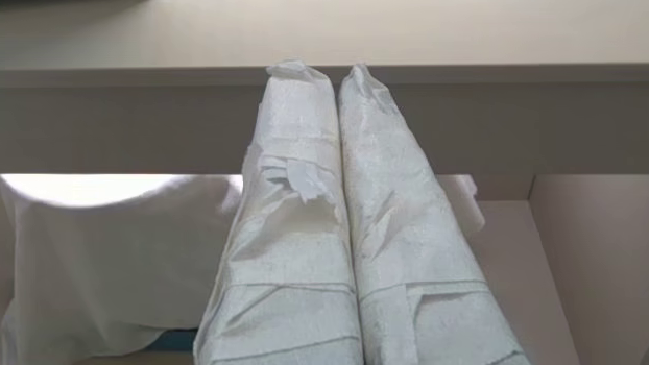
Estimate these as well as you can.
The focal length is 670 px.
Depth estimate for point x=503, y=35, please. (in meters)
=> That's 0.447 m.
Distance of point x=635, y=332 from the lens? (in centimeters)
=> Somewhere near 70.1 cm.
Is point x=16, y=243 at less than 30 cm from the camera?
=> no
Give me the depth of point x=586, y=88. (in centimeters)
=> The depth is 44.2 cm.
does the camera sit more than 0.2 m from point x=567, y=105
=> yes
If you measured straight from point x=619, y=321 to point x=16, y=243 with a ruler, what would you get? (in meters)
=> Looks like 0.644 m.
